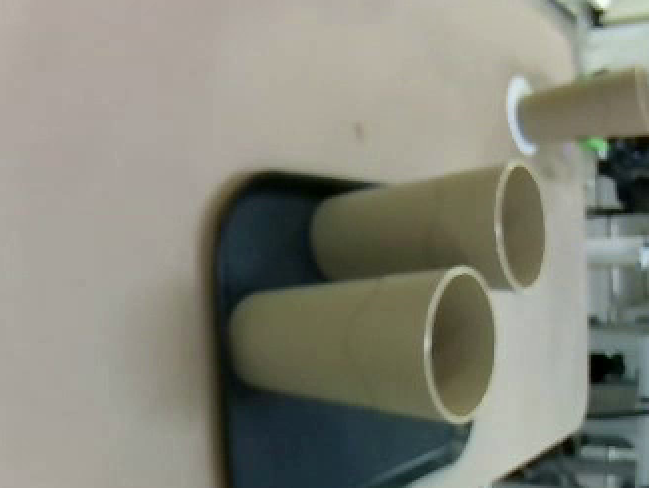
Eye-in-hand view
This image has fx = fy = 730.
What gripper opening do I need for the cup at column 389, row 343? 7.3 cm
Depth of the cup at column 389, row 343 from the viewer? 37.9 cm
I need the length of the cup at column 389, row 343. 16.3 cm
